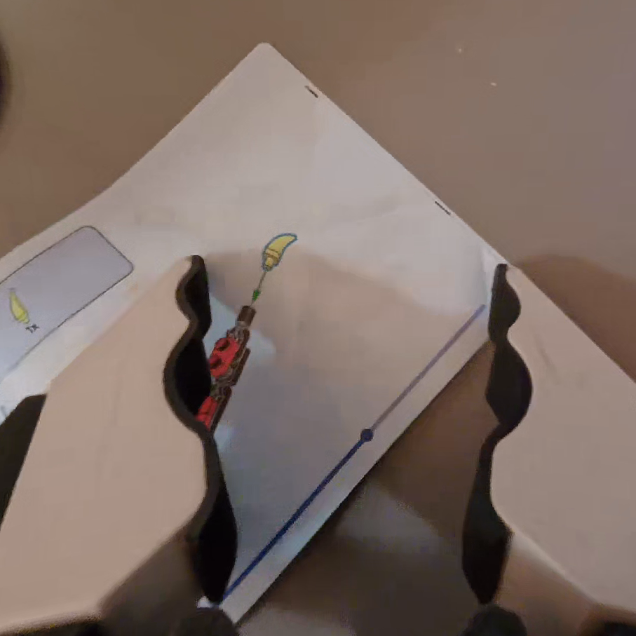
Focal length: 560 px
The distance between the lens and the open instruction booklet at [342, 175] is 6.1 in.
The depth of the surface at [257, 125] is 6.2 in.
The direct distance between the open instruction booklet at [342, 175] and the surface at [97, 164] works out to 2.7 in.
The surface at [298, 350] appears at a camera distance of 5.7 in.
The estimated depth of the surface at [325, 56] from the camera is 6.4 in.
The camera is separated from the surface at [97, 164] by 6.4 in.
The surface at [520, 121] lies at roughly 6.2 in from the camera.
